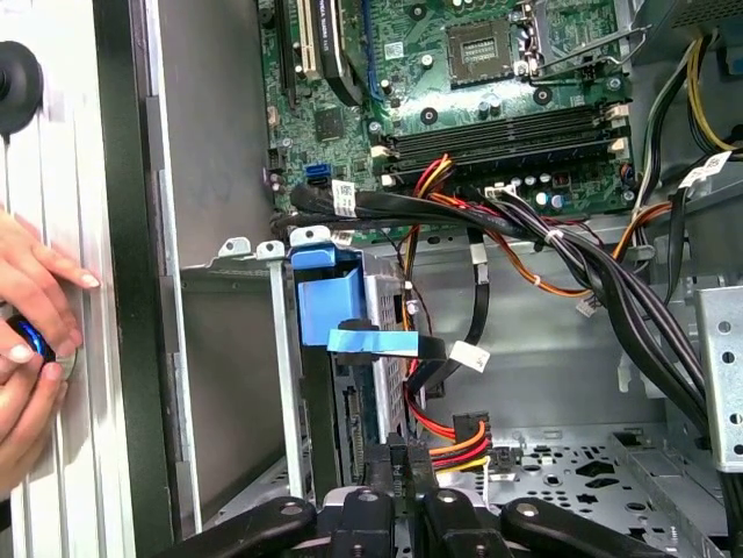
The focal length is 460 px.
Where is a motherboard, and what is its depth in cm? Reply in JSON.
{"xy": [512, 87], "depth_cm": 30.3}
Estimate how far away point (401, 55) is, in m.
0.321
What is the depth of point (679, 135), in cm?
28.5
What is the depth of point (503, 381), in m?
0.320
